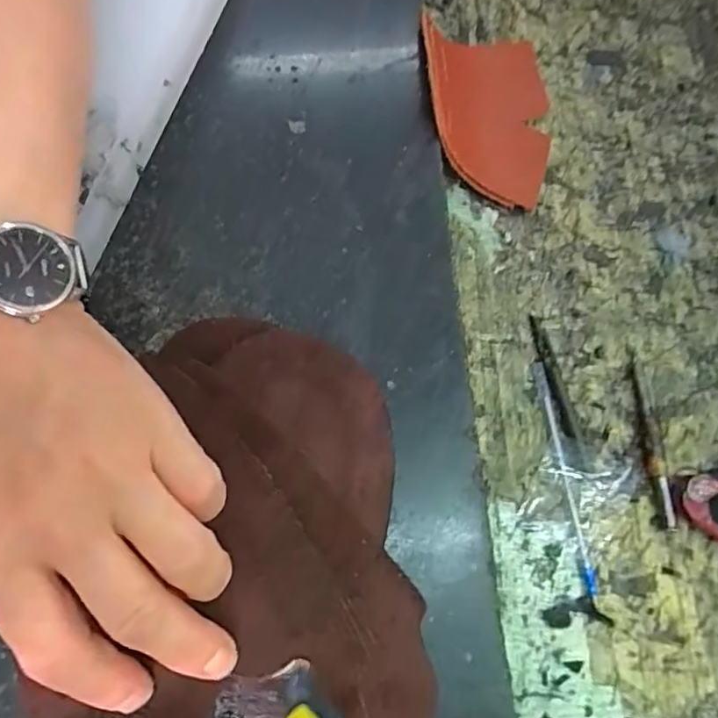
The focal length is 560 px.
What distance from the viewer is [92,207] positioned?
21.6 centimetres

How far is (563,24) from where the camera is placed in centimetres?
31.2

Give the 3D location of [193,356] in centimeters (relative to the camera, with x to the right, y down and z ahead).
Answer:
(-6.6, -0.1, 22.0)

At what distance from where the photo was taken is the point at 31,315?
16.0 centimetres

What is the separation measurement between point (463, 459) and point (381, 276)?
3.27 inches

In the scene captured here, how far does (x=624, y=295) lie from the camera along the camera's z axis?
276 millimetres

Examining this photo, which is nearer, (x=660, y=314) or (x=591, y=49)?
(x=660, y=314)

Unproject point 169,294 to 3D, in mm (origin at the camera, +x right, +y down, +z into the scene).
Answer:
(-81, -28, 232)

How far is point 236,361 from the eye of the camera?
22.0cm

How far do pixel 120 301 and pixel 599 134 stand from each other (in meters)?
0.256

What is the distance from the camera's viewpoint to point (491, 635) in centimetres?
21.1

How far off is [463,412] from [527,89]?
0.599 ft

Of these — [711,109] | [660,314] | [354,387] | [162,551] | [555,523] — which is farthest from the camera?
[711,109]

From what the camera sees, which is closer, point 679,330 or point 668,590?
point 668,590

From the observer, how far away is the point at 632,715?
0.234 metres

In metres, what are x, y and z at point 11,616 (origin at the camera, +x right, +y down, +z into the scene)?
(-0.097, 0.072, 0.154)

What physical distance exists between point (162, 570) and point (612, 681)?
18.9 cm

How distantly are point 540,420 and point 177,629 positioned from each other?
17.2 cm

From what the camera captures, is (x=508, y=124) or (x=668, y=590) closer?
(x=668, y=590)

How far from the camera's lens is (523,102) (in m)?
0.291

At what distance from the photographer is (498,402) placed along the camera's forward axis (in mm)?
261

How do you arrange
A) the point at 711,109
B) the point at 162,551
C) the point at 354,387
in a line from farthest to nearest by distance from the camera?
the point at 711,109 > the point at 354,387 > the point at 162,551

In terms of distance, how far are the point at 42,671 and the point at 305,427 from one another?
0.360 ft
